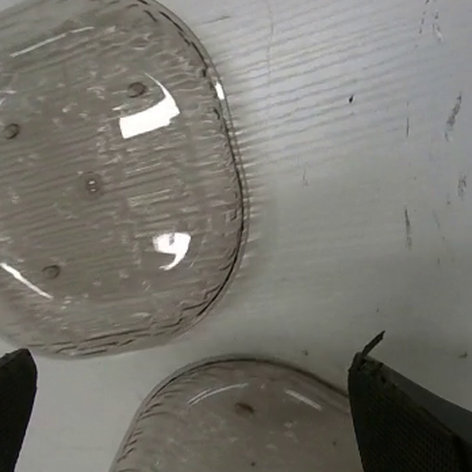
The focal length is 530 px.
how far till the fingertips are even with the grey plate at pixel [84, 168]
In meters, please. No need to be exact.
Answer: Approximately 0.11 m
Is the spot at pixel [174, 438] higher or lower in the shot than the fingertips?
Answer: Lower
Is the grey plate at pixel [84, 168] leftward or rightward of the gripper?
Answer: Left
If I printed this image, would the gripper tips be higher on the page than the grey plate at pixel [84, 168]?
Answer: No
